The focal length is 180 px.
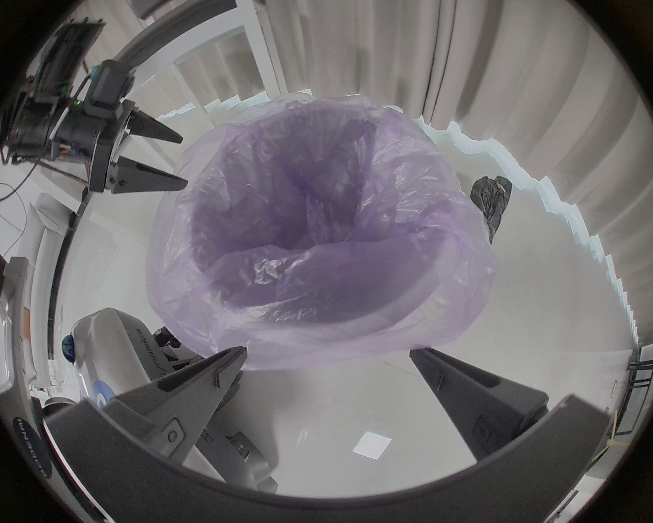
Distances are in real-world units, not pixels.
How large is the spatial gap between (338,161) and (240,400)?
45.8 cm

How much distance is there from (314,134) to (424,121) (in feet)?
1.64

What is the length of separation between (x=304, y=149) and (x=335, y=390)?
1.213 ft

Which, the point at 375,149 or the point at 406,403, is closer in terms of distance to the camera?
the point at 375,149

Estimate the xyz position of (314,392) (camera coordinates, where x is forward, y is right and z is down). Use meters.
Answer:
(0.272, -0.021, 0.234)

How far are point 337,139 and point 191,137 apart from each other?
0.95 m

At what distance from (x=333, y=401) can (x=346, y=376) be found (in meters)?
0.05

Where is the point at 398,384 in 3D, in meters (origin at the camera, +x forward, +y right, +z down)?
(0.260, 0.129, 0.215)

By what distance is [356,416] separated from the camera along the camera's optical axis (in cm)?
24.9

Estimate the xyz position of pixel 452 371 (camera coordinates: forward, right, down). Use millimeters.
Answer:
(55, 52, 45)

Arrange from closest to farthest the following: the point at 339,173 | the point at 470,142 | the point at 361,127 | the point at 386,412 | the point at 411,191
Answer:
the point at 411,191 < the point at 361,127 < the point at 339,173 < the point at 386,412 < the point at 470,142

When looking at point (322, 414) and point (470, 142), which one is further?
point (470, 142)

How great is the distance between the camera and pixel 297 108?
15.8 cm

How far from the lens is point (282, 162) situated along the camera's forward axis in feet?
0.59

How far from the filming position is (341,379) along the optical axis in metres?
0.28

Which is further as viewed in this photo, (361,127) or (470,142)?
(470,142)

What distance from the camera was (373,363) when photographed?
279 mm

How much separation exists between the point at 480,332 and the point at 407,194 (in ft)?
1.09

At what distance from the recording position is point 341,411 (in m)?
0.26

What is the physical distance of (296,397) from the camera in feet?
0.90

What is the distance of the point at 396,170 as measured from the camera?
149 millimetres

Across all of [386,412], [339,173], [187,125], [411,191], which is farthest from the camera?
[187,125]

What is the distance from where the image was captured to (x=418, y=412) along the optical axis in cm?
23.6
